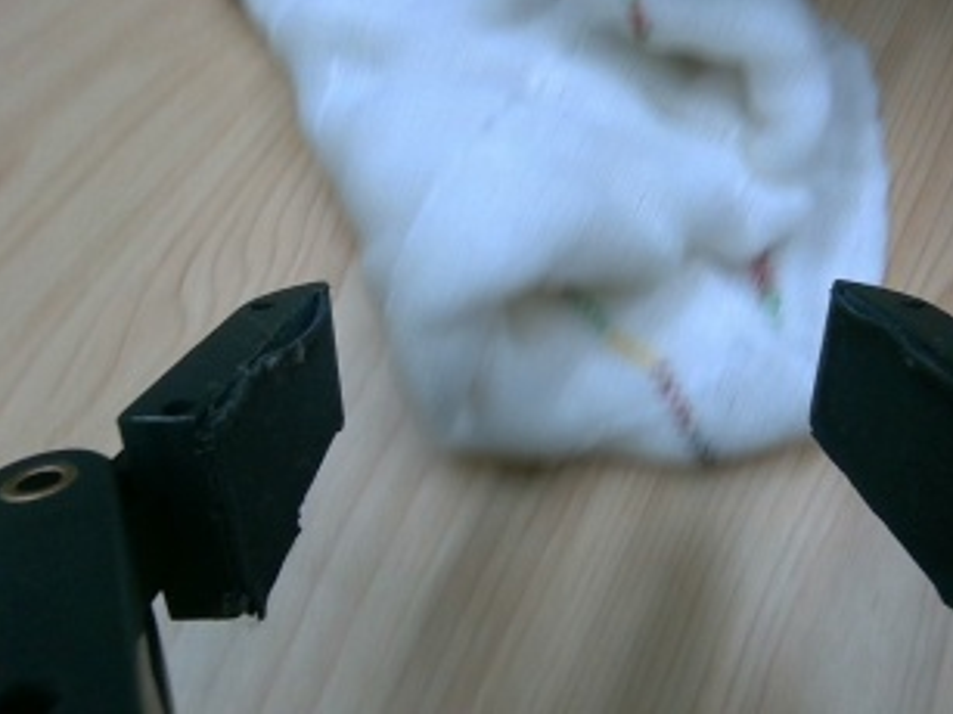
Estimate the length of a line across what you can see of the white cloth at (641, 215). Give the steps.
True size ≈ 12.4 cm
Endpoints: (352, 215), (883, 215)
Apparent size = 883 - 352 = 531 px
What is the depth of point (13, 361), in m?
0.150
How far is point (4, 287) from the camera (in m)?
0.160
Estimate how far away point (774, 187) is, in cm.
14.8
